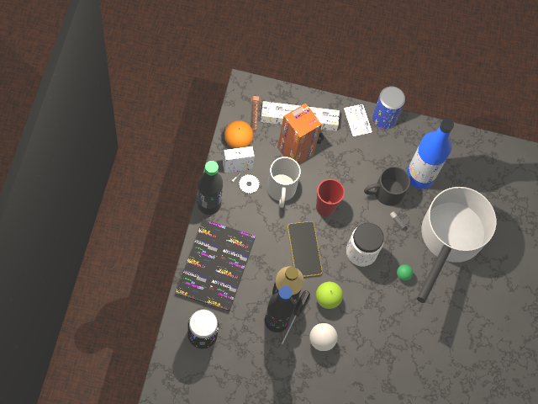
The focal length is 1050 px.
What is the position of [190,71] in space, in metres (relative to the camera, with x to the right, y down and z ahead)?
(-0.271, -0.448, 3.621)

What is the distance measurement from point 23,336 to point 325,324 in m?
0.815

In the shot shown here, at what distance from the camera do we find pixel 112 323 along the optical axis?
3267 millimetres

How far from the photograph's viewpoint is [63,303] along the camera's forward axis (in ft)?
10.463

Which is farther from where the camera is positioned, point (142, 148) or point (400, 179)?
point (142, 148)

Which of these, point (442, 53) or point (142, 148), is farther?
point (442, 53)

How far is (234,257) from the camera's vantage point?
259.5 cm

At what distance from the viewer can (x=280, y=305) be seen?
7.829ft

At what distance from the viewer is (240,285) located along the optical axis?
2585 millimetres

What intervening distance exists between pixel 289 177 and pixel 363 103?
29.9 cm

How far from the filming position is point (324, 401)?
2494 mm

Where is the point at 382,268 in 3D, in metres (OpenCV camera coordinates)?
(0.286, 0.168, 2.630)

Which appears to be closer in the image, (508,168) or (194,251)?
(194,251)

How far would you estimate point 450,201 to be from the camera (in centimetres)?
270.4

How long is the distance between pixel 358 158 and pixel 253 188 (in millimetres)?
292

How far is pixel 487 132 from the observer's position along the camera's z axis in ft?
9.182

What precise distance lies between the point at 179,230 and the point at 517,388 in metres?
1.289

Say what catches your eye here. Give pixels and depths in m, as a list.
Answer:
- box (299, 134): 2.548 m
- bottle (209, 189): 2.510 m
